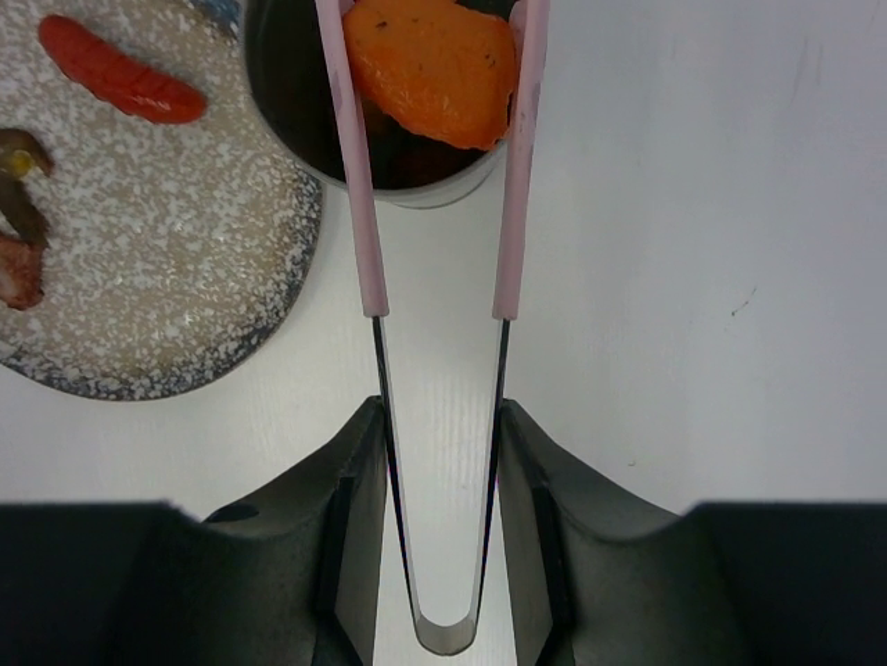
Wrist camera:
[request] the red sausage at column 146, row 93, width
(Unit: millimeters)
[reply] I'd say 28 mm.
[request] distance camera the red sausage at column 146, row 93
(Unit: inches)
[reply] The red sausage at column 146, row 93 sits about 11.9 in away.
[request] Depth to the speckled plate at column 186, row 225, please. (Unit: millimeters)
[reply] Estimated at 341 mm.
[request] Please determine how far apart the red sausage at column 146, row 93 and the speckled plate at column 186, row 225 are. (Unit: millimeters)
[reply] About 77 mm apart.
